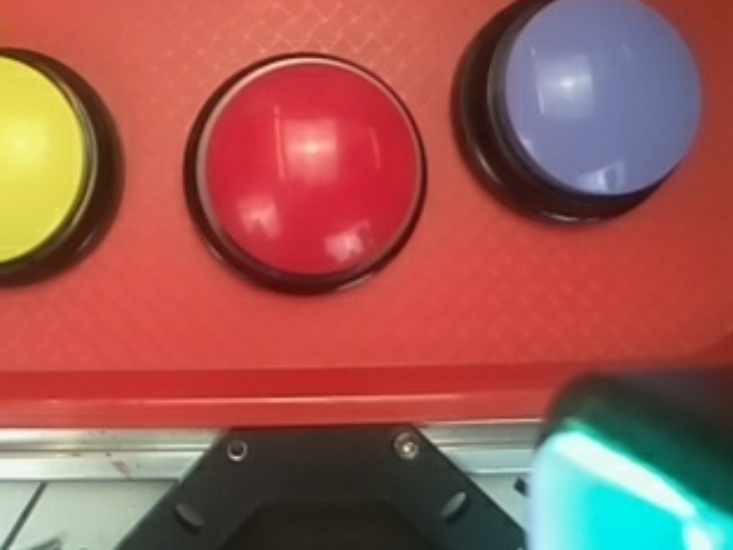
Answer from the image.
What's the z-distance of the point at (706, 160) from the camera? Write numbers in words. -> Twelve inches.
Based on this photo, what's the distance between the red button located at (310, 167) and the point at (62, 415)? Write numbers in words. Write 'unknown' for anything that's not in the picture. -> Five inches.
